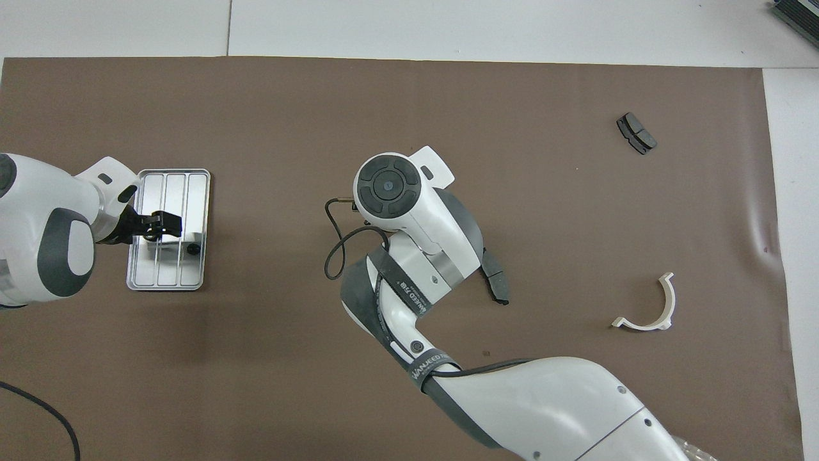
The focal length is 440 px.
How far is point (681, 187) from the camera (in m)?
0.892
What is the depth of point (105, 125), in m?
0.906
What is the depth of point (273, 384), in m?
0.839
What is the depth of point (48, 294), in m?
0.537
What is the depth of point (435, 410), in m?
0.831
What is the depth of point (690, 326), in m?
0.858
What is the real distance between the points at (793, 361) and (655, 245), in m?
0.335
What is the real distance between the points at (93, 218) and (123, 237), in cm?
9.2
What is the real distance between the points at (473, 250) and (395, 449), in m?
0.508
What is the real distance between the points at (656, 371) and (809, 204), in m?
0.470
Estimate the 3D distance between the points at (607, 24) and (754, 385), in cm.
79.1
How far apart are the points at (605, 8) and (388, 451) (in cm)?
102.6
